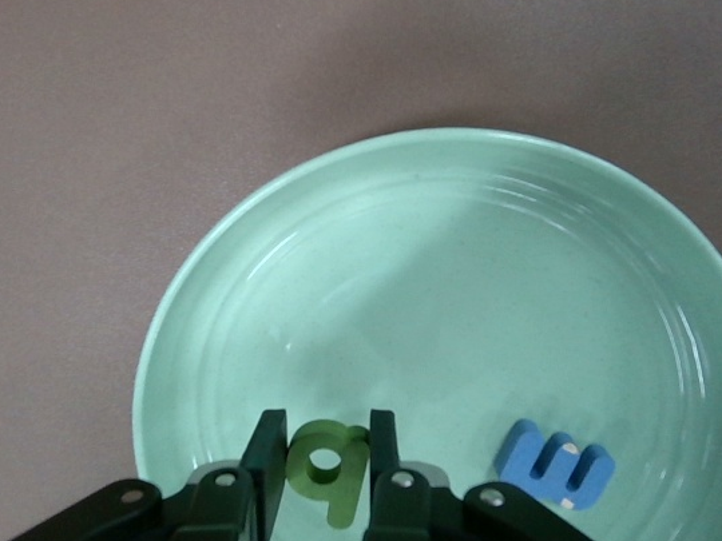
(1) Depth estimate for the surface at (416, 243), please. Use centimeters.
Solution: Estimated at 17.2 centimeters.
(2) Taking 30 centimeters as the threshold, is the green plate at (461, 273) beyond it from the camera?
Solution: Nope.
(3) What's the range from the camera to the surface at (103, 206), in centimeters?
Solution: Estimated at 18.0 centimeters.
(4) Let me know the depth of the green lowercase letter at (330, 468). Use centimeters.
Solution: 16.0 centimeters from the camera.
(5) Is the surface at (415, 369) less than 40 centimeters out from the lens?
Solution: Yep.
